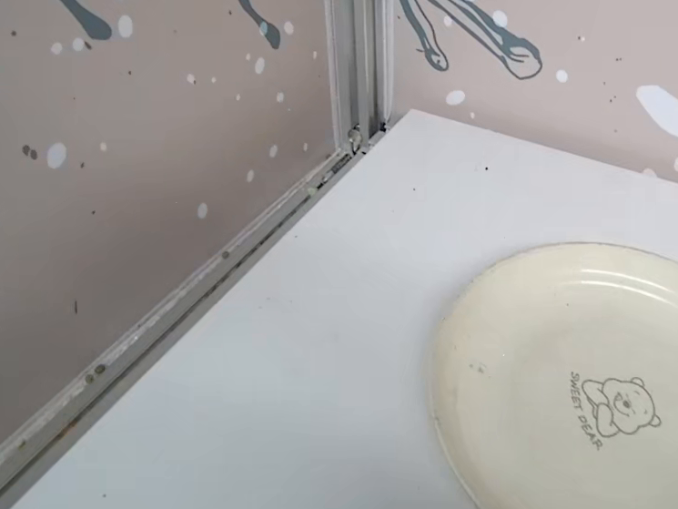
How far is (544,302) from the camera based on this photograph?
1.166 ft

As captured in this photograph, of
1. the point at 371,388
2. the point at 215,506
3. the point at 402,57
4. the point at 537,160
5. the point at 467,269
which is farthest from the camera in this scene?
the point at 402,57

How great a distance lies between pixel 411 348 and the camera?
355 mm

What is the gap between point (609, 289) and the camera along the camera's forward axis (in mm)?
354

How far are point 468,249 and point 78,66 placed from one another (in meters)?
0.24

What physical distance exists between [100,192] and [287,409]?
6.32 inches

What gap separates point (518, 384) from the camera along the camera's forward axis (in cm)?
32.4

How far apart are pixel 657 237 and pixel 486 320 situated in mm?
161

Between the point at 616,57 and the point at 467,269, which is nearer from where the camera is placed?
the point at 467,269

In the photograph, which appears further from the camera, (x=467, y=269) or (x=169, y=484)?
(x=467, y=269)

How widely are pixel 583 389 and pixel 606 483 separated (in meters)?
0.05

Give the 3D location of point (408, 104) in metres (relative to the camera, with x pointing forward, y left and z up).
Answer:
(0.566, -0.066, 0.130)

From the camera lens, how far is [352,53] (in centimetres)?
53.4

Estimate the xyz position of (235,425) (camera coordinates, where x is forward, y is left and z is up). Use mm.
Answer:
(329, 44, -76)

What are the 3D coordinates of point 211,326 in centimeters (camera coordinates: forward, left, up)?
(37.6, 6.4, -3.6)

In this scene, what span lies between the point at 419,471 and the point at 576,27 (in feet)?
1.10

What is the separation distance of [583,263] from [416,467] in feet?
0.51

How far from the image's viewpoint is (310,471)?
30.6 cm

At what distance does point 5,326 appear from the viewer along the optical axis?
372mm

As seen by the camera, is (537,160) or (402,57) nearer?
(537,160)

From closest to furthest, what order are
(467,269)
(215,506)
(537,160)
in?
(215,506)
(467,269)
(537,160)

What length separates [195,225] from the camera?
0.47m

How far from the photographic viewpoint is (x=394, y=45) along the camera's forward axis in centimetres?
54.3
